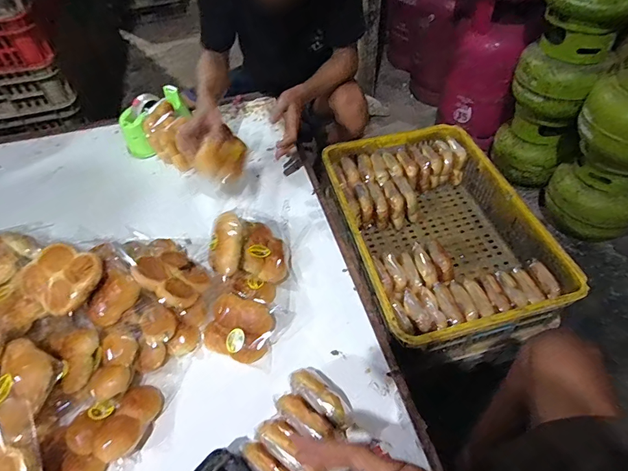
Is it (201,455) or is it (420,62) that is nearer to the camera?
(201,455)

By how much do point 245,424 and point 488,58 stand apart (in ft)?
4.161

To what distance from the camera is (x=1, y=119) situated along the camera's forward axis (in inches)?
50.04

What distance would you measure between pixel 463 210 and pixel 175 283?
0.770 metres

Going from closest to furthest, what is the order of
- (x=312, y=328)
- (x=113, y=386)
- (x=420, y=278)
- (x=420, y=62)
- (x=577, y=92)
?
(x=113, y=386) → (x=312, y=328) → (x=420, y=278) → (x=577, y=92) → (x=420, y=62)

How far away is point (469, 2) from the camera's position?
1.218 meters

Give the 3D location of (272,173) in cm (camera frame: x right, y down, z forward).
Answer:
(-10.2, -15.7, 101.6)

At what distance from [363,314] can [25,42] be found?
1.187m

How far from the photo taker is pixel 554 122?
3.702ft

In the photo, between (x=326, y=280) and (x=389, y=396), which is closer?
(x=389, y=396)

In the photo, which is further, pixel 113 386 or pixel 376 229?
pixel 376 229

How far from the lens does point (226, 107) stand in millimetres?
1218

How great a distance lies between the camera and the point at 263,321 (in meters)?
0.713

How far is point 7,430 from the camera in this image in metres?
0.563

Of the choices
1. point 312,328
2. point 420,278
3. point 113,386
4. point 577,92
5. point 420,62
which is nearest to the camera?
point 113,386

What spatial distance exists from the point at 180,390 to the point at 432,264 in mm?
555

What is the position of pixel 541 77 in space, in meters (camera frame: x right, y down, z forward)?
(0.626, -0.434, 1.055)

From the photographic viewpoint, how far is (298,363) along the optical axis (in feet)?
2.341

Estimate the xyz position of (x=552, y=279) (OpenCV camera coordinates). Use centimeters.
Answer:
(50.9, 9.4, 81.6)

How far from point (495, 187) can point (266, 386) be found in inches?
29.24

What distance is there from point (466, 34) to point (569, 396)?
117.8 centimetres

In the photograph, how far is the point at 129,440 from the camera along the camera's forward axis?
2.045 feet

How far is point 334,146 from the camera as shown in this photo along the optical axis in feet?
3.535
